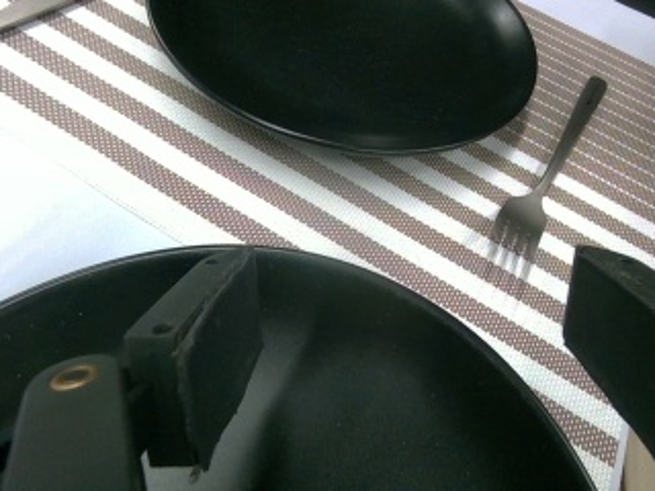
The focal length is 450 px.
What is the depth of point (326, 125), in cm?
21.1
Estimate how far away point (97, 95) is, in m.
0.210
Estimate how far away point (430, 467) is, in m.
0.136
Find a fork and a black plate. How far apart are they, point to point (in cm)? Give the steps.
Fork: at (520, 219), depth ~ 22.2 cm
Black plate: at (379, 76), depth ~ 24.7 cm
Difference across the image ~ 10.7 cm
Depth difference = 24.7 - 22.2 = 2.5 cm
Total distance = sqrt(difference across the image**2 + depth difference**2) = sqrt(10.7**2 + 2.5**2) = 11.0 cm
